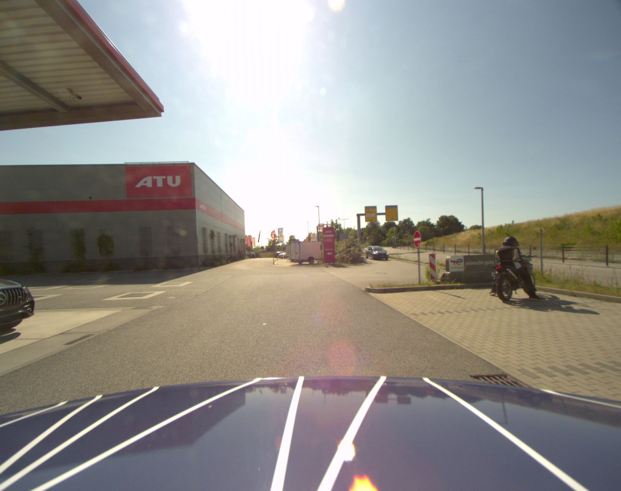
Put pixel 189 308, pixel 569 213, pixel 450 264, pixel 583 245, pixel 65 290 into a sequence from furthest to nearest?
pixel 569 213, pixel 583 245, pixel 65 290, pixel 450 264, pixel 189 308

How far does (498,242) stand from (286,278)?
37.4 m

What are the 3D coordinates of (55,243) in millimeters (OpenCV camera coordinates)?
(-21741, -178, 19772)

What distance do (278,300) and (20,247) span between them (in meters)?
26.1

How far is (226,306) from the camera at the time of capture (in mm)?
7361

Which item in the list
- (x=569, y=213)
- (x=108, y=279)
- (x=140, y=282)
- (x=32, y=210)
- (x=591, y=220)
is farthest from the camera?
(x=569, y=213)

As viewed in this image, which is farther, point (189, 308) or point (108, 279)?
point (108, 279)

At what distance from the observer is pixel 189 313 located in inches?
261

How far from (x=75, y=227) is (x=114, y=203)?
12.5ft

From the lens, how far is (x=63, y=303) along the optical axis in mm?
8177

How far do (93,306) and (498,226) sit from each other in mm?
51758

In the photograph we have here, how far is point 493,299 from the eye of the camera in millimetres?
6953

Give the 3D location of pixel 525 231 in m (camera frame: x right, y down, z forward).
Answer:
(30.98, -1.98, 36.42)

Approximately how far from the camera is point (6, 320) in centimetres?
430

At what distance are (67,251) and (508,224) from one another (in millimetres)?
60849

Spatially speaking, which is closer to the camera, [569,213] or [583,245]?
[583,245]

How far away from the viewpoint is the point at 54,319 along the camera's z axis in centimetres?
621

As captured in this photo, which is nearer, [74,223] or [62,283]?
[62,283]

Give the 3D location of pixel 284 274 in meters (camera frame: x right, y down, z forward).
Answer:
(-1.82, 1.98, 16.02)

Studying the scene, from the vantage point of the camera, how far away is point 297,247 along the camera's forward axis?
2472 centimetres

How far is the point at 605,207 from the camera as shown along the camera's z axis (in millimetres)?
35302

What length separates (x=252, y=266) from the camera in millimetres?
24104

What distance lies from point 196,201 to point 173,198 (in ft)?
6.22
